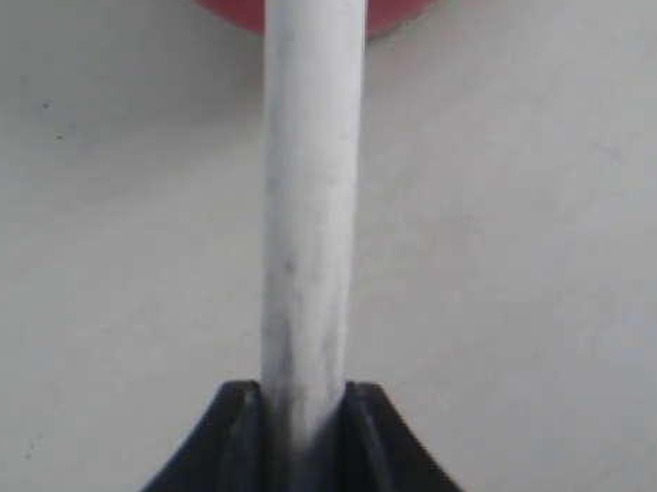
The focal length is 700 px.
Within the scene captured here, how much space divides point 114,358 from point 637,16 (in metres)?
0.254

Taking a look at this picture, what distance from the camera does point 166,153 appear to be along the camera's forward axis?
0.304 m

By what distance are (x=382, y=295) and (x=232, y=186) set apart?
0.261ft

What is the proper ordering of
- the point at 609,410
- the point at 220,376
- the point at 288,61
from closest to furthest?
the point at 288,61 → the point at 609,410 → the point at 220,376

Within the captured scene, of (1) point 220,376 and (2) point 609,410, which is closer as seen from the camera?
(2) point 609,410

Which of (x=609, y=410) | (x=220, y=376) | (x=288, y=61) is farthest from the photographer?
(x=220, y=376)

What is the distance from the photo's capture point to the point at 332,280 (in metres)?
0.102

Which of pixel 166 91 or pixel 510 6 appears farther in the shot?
pixel 166 91

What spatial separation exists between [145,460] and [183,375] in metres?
0.040

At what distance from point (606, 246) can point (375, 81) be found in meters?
0.112

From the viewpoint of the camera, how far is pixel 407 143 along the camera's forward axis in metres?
0.287

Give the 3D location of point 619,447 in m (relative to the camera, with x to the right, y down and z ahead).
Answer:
(0.109, 0.076, 0.270)

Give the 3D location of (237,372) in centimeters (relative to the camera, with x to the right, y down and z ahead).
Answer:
(-3.9, 5.4, 29.5)

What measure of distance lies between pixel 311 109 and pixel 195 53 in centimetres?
22.4

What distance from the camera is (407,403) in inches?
11.13

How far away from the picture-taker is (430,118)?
11.28 inches

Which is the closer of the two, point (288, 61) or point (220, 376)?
point (288, 61)

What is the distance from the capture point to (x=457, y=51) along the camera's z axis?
0.938 feet

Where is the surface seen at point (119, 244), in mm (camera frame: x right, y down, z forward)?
(-92, -1, 306)

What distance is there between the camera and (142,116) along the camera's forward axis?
30.7 centimetres

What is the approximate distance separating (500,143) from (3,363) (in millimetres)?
237

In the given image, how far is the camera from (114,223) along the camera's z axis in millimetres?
307

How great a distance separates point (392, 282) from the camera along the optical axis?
286mm
